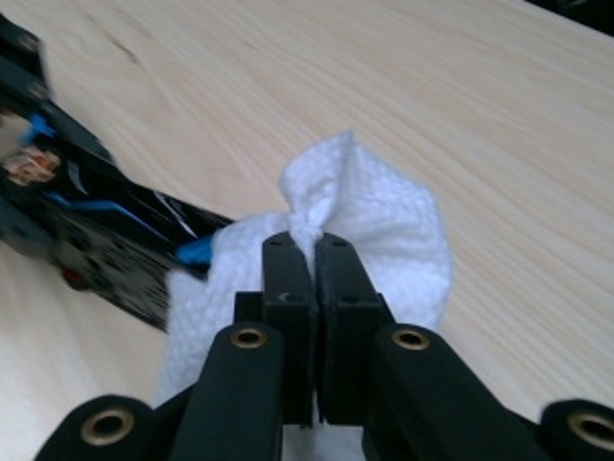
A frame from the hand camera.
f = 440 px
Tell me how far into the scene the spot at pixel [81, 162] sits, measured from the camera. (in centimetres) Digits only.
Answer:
15.6
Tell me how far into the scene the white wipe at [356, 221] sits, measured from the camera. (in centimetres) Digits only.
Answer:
10.9
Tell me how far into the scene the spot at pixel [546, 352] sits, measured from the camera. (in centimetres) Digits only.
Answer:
19.1
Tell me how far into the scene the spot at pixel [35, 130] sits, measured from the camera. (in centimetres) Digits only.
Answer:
15.3
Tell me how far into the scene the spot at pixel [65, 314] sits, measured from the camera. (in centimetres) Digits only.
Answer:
17.5
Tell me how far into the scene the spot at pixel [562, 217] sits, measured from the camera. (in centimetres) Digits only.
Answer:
24.4
